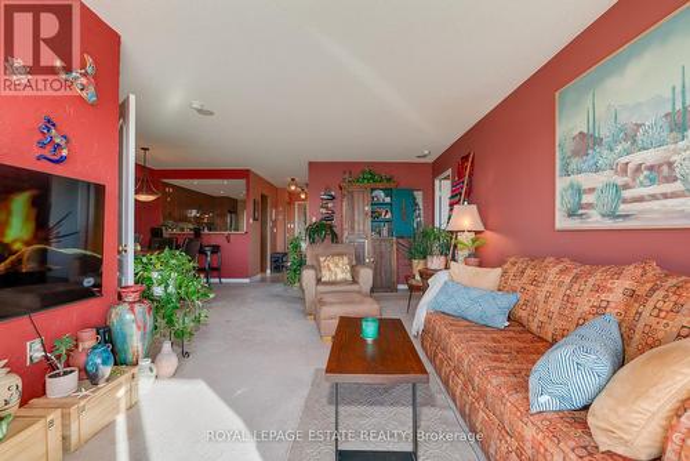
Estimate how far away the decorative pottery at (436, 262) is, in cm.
417.2
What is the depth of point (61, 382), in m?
1.67
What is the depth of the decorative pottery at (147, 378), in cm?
225.8
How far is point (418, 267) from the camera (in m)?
5.05
